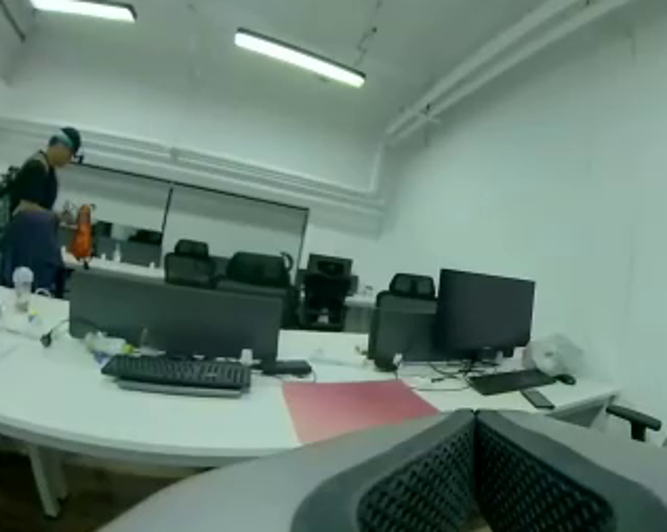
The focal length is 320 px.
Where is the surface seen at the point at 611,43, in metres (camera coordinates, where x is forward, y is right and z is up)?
(1.186, 1.567, 1.460)

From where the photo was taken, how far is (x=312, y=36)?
10.085 ft

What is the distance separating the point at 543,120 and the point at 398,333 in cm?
178.4

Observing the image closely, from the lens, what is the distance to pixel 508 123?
2.128 m

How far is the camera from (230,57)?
3.677m

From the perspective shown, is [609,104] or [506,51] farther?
[506,51]

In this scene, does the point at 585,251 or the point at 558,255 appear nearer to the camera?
the point at 585,251

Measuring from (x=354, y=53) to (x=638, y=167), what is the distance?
3113 mm

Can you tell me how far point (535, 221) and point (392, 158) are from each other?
2795 mm

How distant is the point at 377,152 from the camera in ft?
13.327

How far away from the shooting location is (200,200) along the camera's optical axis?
434.3 centimetres

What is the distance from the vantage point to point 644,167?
3.259 feet

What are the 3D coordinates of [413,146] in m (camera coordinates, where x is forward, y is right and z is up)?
(3.927, 0.959, 1.577)

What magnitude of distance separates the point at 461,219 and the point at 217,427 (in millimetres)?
2429

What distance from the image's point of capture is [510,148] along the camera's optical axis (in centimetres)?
207.2

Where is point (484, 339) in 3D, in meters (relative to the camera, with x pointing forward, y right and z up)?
(1.361, 0.688, -0.363)

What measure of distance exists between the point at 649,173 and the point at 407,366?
153.8 cm

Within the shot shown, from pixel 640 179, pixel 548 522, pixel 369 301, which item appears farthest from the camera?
pixel 369 301

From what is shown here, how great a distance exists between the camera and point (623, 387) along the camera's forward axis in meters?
1.010

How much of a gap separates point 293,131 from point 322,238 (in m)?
1.430

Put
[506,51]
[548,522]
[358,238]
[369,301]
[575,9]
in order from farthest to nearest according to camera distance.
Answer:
1. [358,238]
2. [369,301]
3. [506,51]
4. [575,9]
5. [548,522]

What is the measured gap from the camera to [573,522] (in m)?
0.047
